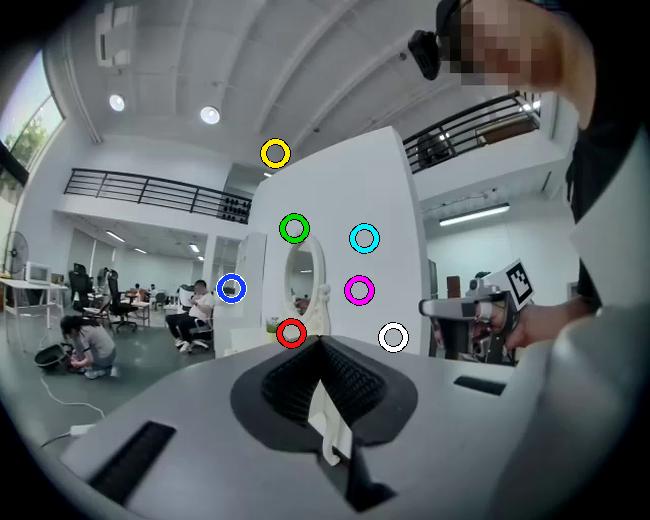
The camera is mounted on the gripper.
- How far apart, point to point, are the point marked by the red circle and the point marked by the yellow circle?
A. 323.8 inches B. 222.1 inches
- B.
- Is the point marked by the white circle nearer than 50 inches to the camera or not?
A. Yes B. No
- A.
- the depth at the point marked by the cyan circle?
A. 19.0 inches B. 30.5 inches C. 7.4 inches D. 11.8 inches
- B.
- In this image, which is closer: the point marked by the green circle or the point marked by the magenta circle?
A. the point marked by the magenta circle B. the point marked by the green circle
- A.
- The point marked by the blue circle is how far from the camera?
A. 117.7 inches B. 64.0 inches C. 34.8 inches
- A.
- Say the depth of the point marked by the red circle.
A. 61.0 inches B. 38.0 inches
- B.
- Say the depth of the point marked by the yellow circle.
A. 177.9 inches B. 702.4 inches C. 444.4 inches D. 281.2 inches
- A.
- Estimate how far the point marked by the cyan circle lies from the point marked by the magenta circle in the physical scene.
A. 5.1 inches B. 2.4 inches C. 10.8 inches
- C.
